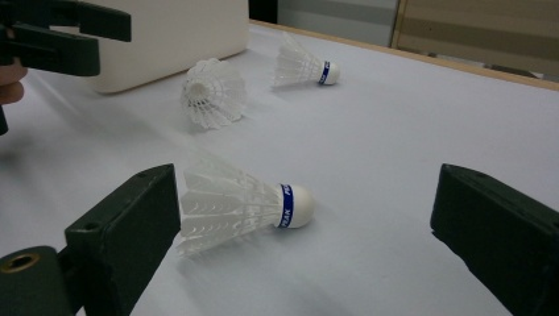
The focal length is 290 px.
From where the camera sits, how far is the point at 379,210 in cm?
18.9

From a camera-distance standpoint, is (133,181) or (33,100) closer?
(133,181)

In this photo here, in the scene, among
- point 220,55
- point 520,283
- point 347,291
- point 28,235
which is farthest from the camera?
point 220,55

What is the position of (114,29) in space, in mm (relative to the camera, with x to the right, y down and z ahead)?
(-145, -113, 251)

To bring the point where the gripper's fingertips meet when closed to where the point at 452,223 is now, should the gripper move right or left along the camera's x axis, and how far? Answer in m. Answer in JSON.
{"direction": "right", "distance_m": 0.044}

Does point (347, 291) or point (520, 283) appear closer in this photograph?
point (520, 283)

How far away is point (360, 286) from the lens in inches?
5.82

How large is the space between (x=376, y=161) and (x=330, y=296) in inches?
4.76

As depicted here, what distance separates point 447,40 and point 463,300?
1405 millimetres

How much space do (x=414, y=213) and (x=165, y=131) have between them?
0.223m

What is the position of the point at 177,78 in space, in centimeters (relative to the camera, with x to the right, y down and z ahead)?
(-13.4, -10.4, 37.6)

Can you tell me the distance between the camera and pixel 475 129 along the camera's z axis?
10.33 inches

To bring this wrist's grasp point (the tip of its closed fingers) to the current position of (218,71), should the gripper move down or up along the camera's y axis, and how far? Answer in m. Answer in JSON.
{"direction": "up", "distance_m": 0.087}

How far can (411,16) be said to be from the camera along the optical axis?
50.69 inches

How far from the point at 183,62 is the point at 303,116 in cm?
19.3

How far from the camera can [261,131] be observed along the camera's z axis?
0.269 meters

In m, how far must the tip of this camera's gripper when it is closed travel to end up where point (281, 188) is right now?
0.059

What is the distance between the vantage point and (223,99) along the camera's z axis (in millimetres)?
275

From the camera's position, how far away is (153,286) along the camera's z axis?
15.0 cm

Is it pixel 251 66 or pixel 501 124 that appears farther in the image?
pixel 251 66

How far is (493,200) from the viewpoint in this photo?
2.91 inches

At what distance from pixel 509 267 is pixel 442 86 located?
1.054 ft

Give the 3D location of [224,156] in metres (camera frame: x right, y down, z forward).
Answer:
(-0.045, -0.001, 0.240)

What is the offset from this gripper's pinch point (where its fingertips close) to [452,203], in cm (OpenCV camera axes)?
(4.4, 0.7, -2.6)

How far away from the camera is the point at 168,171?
0.085 meters

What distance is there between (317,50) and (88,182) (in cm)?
36.3

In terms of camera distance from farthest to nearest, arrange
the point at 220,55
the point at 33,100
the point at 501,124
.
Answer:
1. the point at 220,55
2. the point at 33,100
3. the point at 501,124
